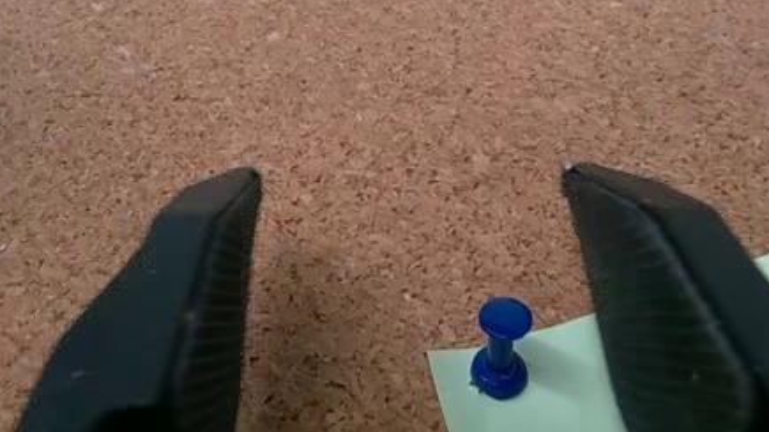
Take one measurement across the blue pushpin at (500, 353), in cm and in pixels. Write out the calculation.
Actual size ~ 1.4 cm
Edge pixels: (496, 399), (506, 298)
Size in pixels = sqrt((506 - 496)**2 + (399 - 298)**2) = 101 px
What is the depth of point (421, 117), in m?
0.14
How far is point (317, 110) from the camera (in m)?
0.14
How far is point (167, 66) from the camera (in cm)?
15.7
